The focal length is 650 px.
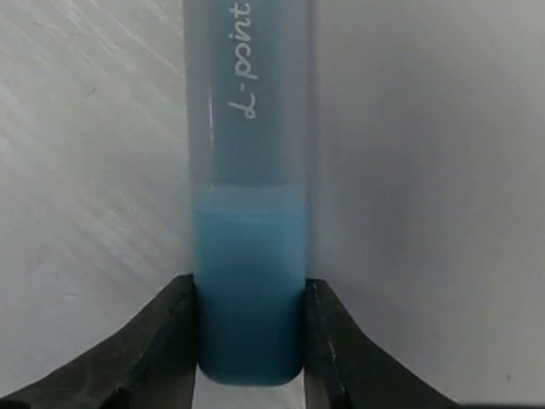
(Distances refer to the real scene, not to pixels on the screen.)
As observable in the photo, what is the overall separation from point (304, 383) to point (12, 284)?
7.2 cm

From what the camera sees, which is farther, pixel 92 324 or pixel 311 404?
pixel 92 324

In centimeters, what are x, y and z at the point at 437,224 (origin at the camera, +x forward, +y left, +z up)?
(14.1, -3.6, -0.4)

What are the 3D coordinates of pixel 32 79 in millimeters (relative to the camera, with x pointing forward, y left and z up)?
(134, 50, 26)

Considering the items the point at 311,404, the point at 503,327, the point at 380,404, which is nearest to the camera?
the point at 380,404

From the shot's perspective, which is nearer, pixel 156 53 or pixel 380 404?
pixel 380 404

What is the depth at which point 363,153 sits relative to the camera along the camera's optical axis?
13.7cm

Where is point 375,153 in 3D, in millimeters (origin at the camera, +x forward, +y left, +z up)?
(137, -22, 11)

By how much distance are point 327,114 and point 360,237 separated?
28 mm

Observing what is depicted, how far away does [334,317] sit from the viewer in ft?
0.375

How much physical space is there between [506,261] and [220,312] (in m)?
0.064

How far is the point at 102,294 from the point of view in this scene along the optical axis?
0.485 ft

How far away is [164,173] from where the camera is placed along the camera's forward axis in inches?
5.48

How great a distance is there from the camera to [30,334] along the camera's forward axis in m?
0.151

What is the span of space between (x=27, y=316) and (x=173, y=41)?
0.072 m

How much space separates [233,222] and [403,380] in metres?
0.053

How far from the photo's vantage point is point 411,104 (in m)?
0.134

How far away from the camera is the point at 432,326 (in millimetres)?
148

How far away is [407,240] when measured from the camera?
0.142 metres

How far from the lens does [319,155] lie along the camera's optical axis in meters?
0.137

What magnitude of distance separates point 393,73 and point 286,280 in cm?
4.8

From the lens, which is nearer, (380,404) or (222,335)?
(380,404)

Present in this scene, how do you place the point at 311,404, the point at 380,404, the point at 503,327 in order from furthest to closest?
1. the point at 503,327
2. the point at 311,404
3. the point at 380,404
